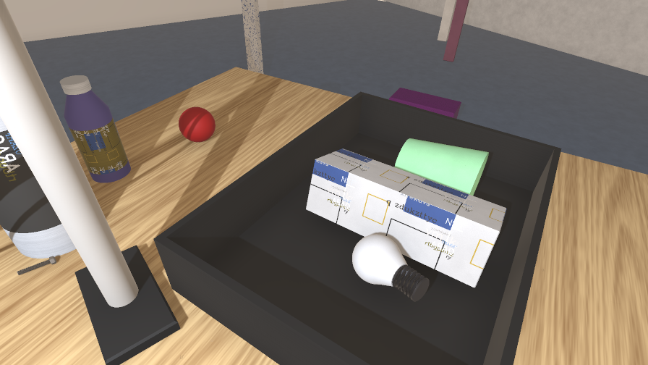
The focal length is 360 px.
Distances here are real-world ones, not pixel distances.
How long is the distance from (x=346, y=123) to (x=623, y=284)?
40.2 centimetres

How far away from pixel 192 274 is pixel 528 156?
45.0cm

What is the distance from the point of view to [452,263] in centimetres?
36.8

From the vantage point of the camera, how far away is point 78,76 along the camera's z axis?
1.488 ft

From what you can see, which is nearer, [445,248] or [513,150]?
[445,248]

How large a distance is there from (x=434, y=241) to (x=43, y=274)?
414 millimetres

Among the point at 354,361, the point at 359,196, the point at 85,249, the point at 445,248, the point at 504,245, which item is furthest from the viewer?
the point at 504,245

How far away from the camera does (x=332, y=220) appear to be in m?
0.431

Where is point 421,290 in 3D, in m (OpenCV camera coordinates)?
(0.092, 0.102, 0.342)

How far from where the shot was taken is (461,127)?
0.528m

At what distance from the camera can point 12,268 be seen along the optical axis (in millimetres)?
391

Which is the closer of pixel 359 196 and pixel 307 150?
pixel 359 196

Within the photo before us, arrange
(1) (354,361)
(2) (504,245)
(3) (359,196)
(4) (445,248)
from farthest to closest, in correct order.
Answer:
(2) (504,245), (3) (359,196), (4) (445,248), (1) (354,361)

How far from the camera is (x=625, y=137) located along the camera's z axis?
1985 mm

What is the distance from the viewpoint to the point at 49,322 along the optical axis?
344 mm

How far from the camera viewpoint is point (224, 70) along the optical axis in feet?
8.427

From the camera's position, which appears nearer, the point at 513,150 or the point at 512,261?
the point at 512,261

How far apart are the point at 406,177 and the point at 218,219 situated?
0.215 meters

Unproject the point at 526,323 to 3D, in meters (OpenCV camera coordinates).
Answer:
(0.200, 0.139, 0.358)

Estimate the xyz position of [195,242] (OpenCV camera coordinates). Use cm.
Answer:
(-13.1, 6.2, 37.1)

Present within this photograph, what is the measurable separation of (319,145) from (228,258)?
0.210 metres

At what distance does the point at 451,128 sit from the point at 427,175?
132 mm

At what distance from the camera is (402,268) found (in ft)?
1.155
